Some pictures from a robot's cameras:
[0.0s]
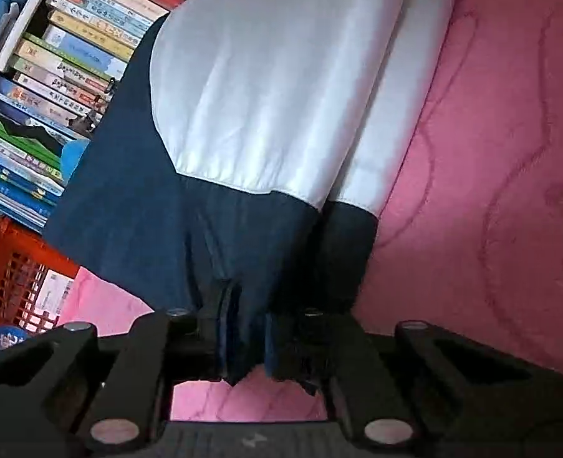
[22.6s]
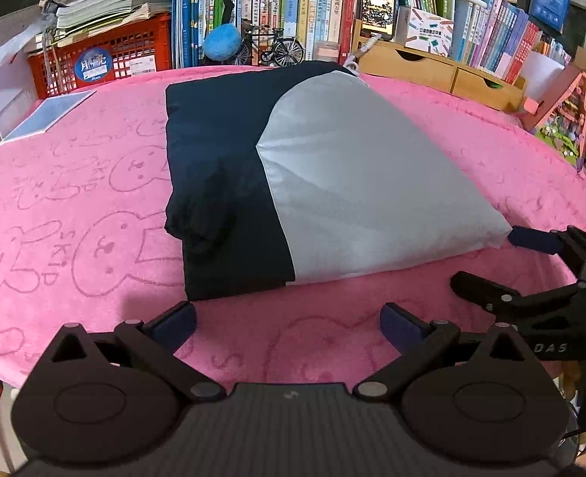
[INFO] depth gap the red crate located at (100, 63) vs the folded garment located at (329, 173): 21 cm
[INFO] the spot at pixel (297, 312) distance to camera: 15 cm
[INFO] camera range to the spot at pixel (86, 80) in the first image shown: 54 cm
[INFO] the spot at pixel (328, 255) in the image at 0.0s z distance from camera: 13 cm
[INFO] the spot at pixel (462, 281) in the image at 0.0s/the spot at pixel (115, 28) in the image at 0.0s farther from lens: the spot at pixel (115, 28) in the image at 0.0s
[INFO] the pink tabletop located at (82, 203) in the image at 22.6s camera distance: 20 cm
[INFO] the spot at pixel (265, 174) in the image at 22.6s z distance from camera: 18 cm
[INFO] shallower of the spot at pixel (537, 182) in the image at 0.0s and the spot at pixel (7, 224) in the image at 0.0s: the spot at pixel (537, 182) in the image at 0.0s
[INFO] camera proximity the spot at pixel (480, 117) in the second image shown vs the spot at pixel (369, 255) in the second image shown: the spot at pixel (369, 255) in the second image shown
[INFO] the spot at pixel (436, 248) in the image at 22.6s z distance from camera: 17 cm
